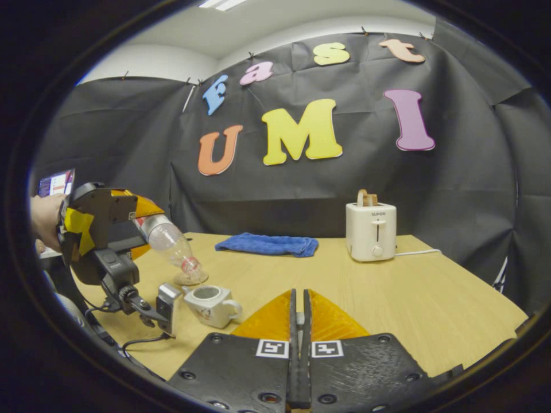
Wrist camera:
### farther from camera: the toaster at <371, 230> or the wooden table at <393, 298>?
The toaster.

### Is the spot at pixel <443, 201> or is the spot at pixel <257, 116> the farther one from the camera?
The spot at pixel <257, 116>.

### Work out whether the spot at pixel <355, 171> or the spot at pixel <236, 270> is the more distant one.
The spot at pixel <355, 171>.

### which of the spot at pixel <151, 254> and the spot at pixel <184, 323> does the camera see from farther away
The spot at pixel <151, 254>.

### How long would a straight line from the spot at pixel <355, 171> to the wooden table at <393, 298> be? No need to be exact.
502mm.

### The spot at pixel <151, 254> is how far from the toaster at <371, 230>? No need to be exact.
780mm.

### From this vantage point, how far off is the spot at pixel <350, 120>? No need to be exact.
590mm.

